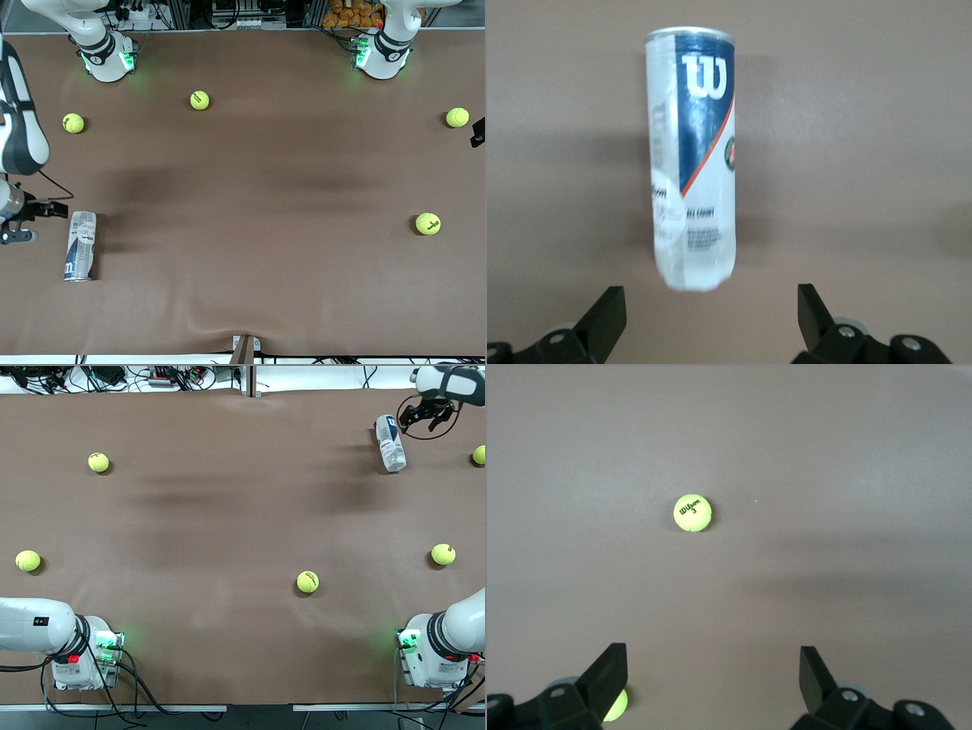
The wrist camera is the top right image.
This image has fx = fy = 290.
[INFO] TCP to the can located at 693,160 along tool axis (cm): 6.1
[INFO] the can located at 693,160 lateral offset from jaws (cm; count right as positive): -1.6
